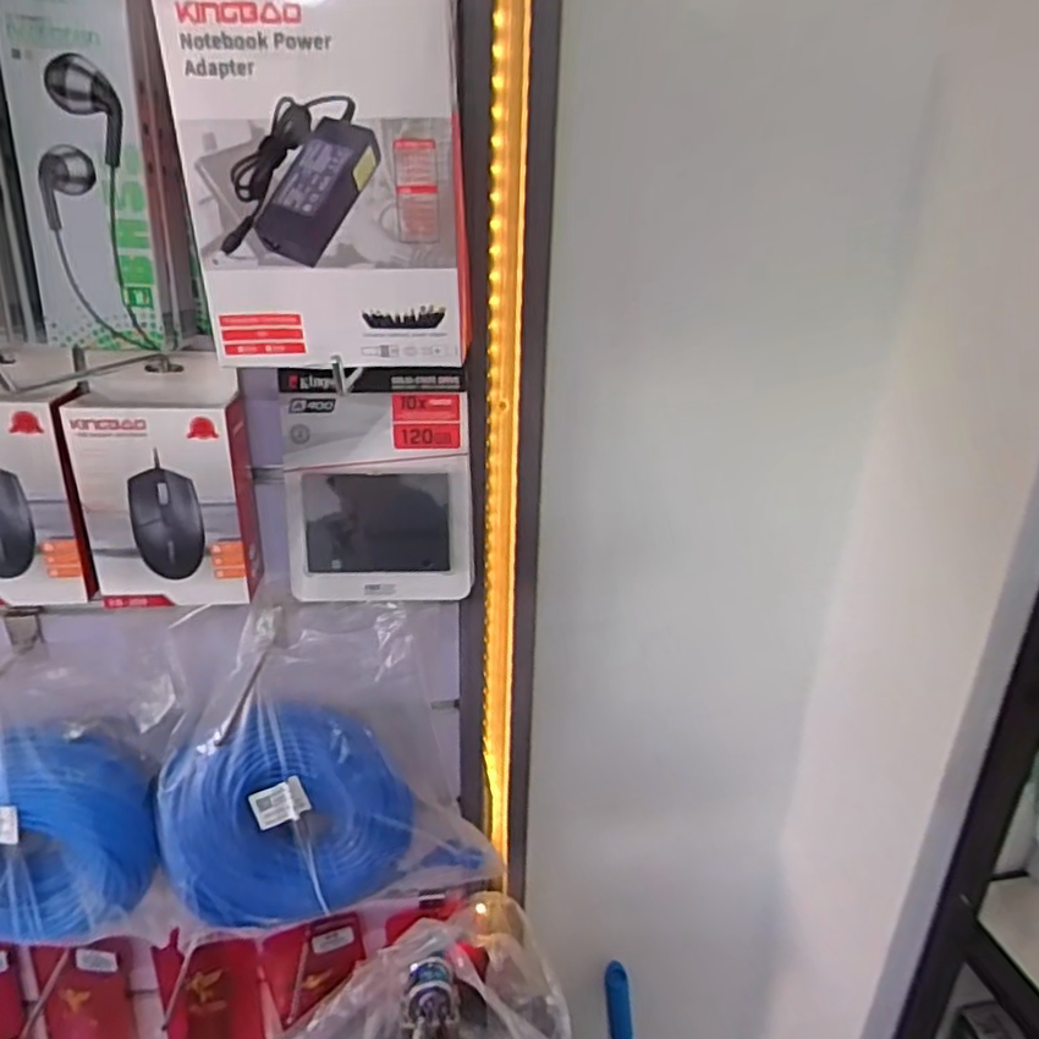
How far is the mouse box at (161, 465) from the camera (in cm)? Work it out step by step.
Edge pixels: (181, 353), (181, 607)
Physical span ≈ 17.2 cm
Span in the image = 607 - 353 = 254 px
Focal length ≈ 720 px
Depth = focal length × physical span / span in the image = 720 × 17.2 / 254 = 48.8 cm
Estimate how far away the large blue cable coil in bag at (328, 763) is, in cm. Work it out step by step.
Edge pixels: (161, 860), (501, 862)
Physical span ≈ 26.9 cm
Span in the image = √((501 - 161)² + (862 - 860)²) = 340 px
Depth = focal length × physical span / span in the image = 720 × 26.9 / 340 = 57.0 cm
